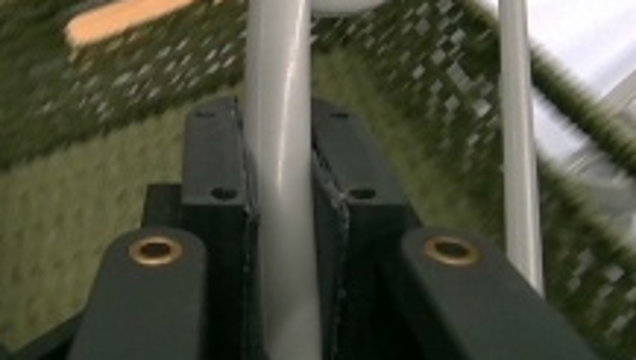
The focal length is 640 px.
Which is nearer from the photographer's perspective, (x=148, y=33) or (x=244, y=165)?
(x=244, y=165)

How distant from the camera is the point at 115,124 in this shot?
376 millimetres

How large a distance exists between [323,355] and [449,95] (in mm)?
252

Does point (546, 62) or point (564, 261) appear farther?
point (564, 261)

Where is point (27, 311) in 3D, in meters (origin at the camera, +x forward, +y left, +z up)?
(0.311, 0.147, -0.068)

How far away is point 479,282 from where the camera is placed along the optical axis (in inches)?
2.86

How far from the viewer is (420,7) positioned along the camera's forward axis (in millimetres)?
308

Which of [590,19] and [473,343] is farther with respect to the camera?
[590,19]

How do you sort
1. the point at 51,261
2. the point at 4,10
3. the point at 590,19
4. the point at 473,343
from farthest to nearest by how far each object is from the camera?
the point at 590,19 > the point at 51,261 > the point at 4,10 > the point at 473,343

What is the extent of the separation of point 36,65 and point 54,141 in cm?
5.5

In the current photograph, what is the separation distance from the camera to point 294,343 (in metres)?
0.08

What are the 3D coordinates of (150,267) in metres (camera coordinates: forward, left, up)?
(0.069, 0.018, -0.010)

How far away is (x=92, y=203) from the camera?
0.35 meters

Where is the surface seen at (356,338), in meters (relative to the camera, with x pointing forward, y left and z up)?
(0.085, -0.004, -0.020)

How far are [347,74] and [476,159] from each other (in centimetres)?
10.6

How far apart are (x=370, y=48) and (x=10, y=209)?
231mm

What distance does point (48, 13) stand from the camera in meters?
0.31

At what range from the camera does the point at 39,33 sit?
1.034ft

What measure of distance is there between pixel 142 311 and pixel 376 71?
339mm

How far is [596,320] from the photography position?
281 millimetres

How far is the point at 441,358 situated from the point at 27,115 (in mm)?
336

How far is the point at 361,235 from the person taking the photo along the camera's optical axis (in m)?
0.08

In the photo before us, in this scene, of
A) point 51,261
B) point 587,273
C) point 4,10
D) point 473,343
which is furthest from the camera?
point 51,261
